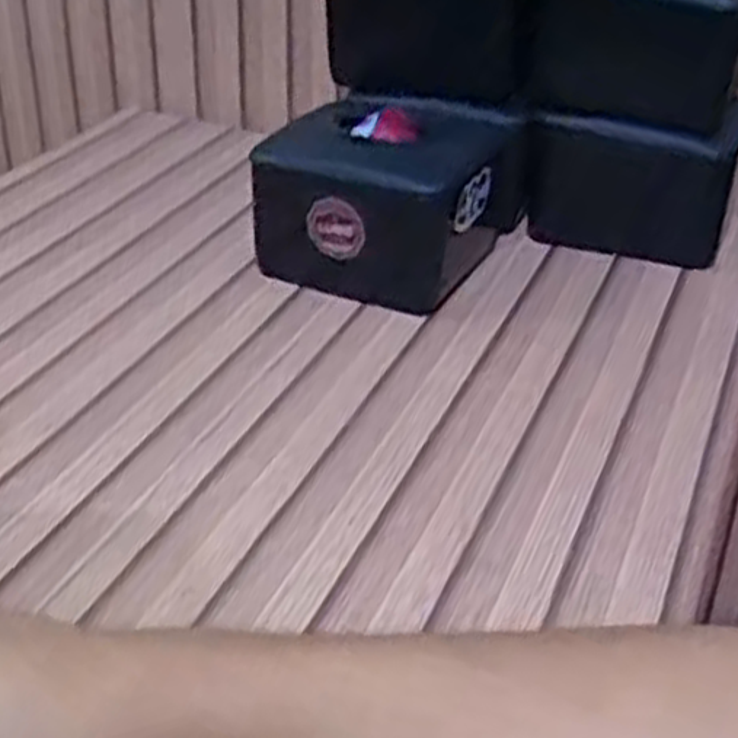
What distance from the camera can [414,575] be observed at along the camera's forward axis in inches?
18.86

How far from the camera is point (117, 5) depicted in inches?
36.91

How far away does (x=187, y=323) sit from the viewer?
25.56 inches

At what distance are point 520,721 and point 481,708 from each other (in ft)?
0.04

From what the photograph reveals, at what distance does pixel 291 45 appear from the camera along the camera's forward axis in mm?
876

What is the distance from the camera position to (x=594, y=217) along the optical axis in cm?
73.4

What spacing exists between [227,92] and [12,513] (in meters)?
0.52

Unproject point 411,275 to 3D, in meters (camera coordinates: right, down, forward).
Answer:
(0.025, -0.055, 0.668)

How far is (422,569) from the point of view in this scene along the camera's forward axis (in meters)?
0.48

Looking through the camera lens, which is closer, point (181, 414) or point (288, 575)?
point (288, 575)

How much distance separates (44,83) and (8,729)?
2.624ft

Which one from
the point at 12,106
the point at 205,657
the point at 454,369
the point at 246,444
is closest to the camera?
the point at 205,657

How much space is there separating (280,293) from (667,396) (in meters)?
0.24

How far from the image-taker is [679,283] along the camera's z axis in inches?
28.41

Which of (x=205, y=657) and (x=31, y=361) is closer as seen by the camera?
(x=205, y=657)

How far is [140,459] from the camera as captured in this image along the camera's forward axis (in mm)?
538

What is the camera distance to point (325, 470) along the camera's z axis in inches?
21.54

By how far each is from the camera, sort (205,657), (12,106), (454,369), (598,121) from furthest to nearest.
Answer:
(12,106) > (598,121) > (454,369) > (205,657)

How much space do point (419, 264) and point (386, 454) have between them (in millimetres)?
153

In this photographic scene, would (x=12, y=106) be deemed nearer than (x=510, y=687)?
No

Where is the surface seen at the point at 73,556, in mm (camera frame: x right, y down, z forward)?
(-126, 80, 478)

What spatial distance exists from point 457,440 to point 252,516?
115 millimetres

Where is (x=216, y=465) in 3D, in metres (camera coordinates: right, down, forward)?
(-0.072, 0.045, 0.533)
